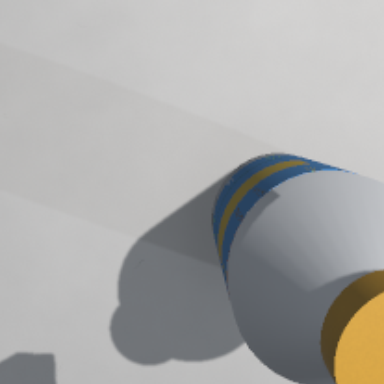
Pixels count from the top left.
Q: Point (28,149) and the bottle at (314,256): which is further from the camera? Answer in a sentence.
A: Checking point (28,149) against the bottle at (314,256), the farther from the camera turns out to be point (28,149).
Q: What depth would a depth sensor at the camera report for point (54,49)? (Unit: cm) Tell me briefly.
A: The distance between the lens and point (54,49) is 27 centimeters.
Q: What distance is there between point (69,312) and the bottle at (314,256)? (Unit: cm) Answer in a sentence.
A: The distance separating point (69,312) and the bottle at (314,256) is roughly 18 centimeters.
